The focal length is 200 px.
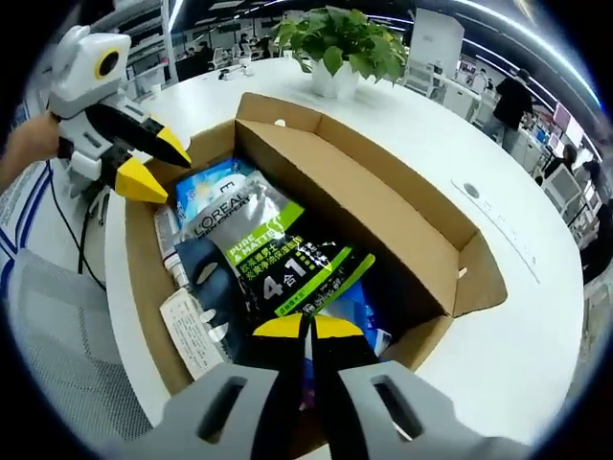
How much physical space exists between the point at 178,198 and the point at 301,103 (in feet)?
1.374

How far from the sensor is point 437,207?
0.699ft

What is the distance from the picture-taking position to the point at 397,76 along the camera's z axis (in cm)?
38.3

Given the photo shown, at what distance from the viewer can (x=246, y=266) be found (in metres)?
0.143

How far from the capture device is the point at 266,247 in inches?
5.89

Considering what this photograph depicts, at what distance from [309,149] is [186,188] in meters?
0.160

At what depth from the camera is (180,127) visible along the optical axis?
41.3 centimetres

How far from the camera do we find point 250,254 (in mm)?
148

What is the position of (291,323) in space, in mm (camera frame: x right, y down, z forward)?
(-8, 51, 97)

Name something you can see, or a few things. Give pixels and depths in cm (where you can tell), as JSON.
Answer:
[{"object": "folded leaflet", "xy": [194, 333], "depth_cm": 10.2}, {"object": "cardboard shoe box", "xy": [374, 206], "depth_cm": 16.2}, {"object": "potted plant", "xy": [337, 44]}]

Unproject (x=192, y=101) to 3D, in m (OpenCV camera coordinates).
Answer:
(-0.428, -0.471, 0.560)

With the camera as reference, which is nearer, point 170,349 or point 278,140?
point 170,349

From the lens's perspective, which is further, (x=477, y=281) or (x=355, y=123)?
(x=355, y=123)

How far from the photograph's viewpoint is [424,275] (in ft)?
0.357

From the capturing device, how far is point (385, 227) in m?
0.136

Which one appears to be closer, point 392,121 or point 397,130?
point 397,130

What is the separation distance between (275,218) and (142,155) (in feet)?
1.476

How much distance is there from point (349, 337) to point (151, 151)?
220mm
